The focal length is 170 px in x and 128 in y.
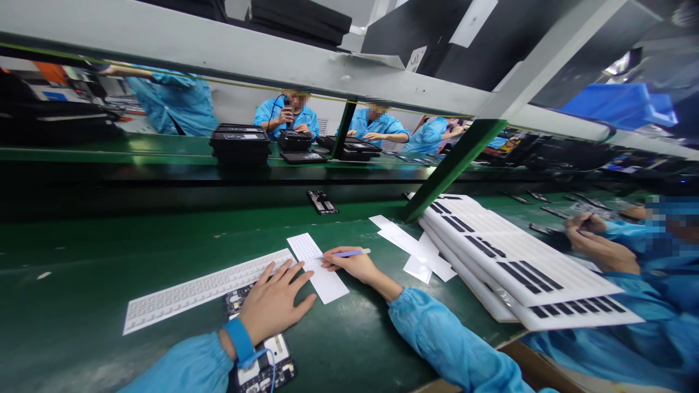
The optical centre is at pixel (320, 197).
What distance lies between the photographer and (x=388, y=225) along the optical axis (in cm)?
55.6

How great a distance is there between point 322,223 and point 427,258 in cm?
31.0

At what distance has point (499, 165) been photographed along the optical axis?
168.2cm

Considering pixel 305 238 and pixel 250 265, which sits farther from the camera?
pixel 305 238

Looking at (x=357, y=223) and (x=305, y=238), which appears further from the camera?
(x=357, y=223)

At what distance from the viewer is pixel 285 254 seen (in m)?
0.41

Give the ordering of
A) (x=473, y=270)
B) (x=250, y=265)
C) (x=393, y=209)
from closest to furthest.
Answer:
(x=250, y=265) < (x=473, y=270) < (x=393, y=209)

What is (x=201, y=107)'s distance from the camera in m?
1.11

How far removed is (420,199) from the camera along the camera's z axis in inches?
19.82

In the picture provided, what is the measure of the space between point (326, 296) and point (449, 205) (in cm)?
54.1

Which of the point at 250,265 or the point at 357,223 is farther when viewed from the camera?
the point at 357,223

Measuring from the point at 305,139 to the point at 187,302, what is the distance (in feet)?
3.36

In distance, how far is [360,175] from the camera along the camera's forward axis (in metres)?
1.30

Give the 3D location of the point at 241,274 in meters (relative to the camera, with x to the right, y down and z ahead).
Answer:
(-0.161, 0.208, 0.350)

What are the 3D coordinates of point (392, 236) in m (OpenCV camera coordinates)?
(0.217, 0.157, 0.514)

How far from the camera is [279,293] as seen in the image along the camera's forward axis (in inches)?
11.72

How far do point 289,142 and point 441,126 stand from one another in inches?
63.47

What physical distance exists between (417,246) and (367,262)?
231mm

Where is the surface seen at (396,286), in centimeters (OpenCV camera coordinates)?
(14.3, 22.2, 32.2)

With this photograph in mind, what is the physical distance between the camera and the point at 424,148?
1820 mm

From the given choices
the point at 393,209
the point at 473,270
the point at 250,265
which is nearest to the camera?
the point at 250,265

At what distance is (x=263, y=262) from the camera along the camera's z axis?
37.9cm

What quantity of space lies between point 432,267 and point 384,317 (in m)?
0.21
